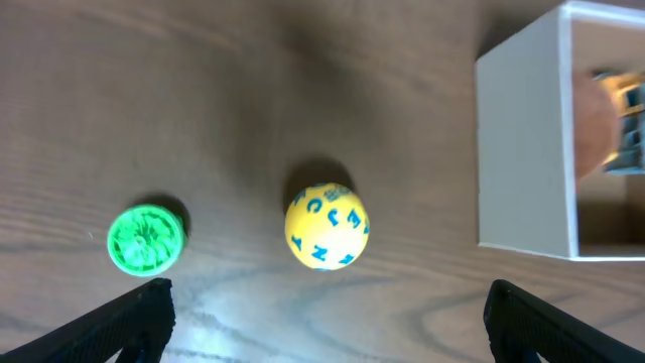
### In a frame centered on the green disc with image x pointing right, is the x coordinate of the yellow ball positive or negative?
positive

### If you traced a finger across the picture starting from its right side, would it hit the yellow ball after the green disc?
no

